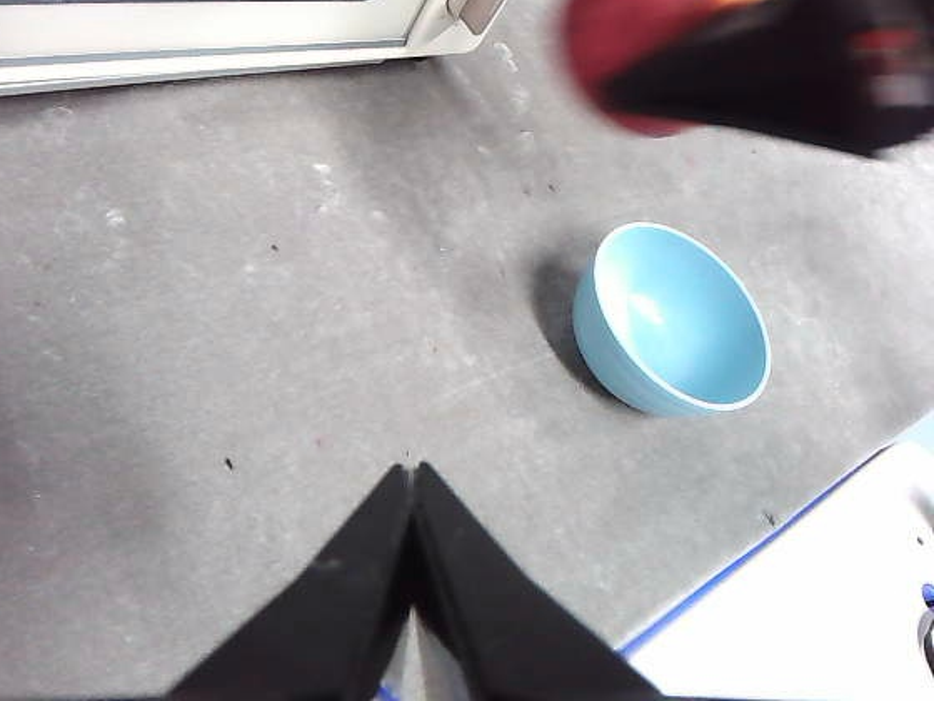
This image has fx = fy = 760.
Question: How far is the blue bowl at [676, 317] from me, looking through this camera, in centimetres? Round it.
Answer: About 49 cm

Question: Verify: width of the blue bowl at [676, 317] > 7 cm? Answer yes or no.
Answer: Yes

